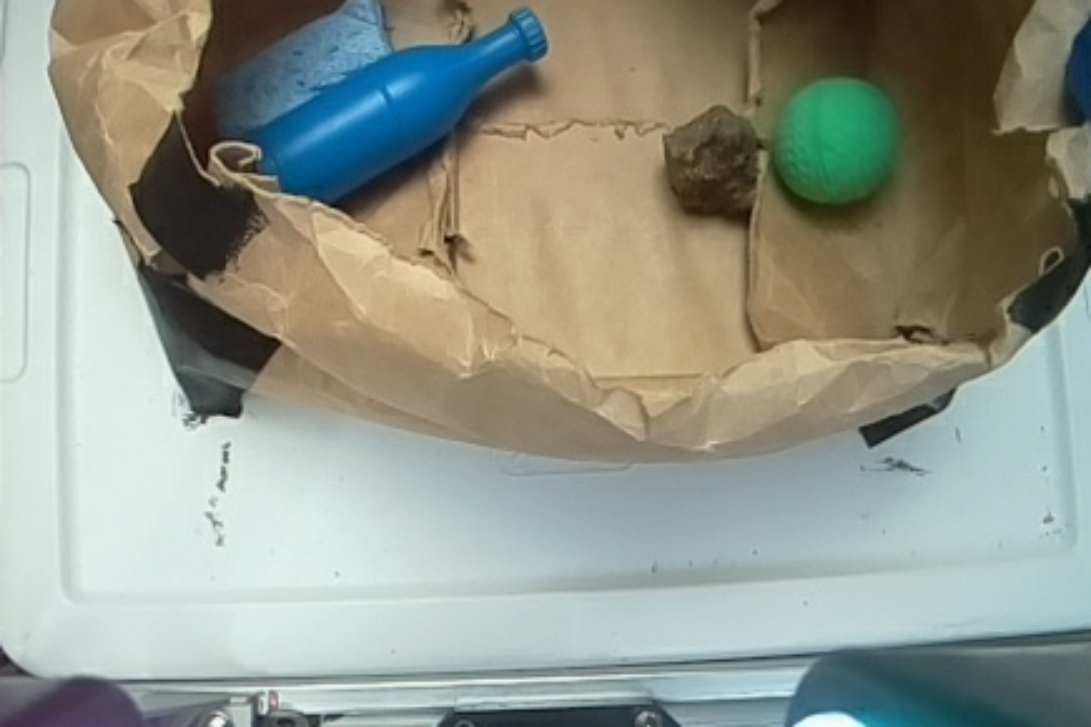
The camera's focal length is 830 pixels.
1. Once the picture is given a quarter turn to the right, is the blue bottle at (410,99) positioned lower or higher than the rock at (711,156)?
higher
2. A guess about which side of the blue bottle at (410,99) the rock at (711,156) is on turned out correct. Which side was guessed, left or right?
right
